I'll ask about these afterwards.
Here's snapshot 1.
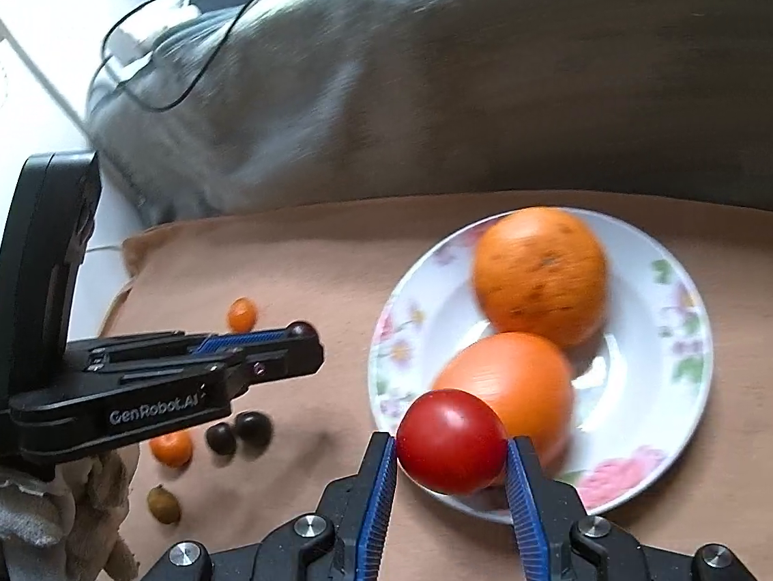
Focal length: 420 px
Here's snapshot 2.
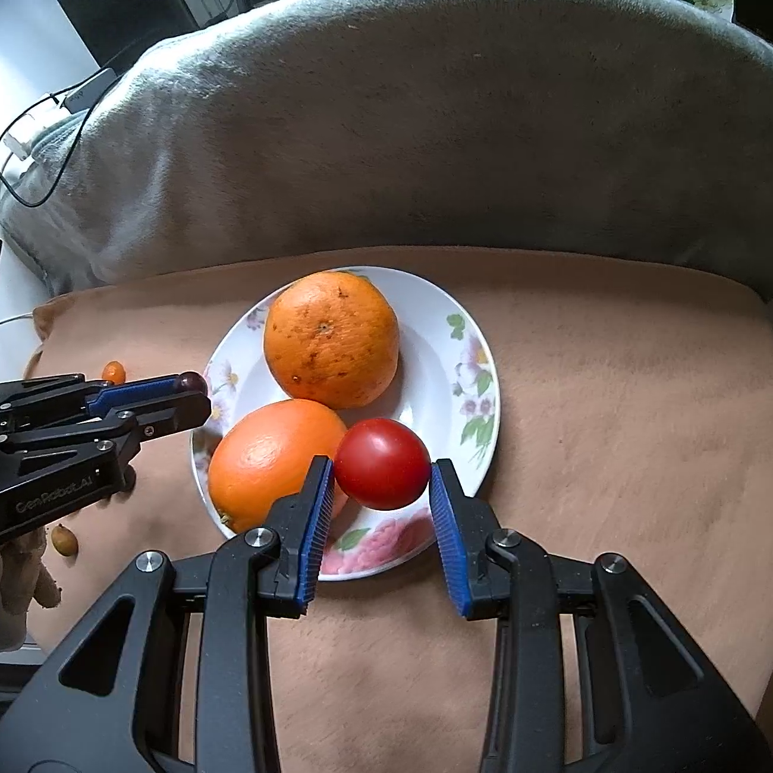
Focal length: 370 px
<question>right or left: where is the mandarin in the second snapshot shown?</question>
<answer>left</answer>
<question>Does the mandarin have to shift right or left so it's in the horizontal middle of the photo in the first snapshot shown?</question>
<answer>left</answer>
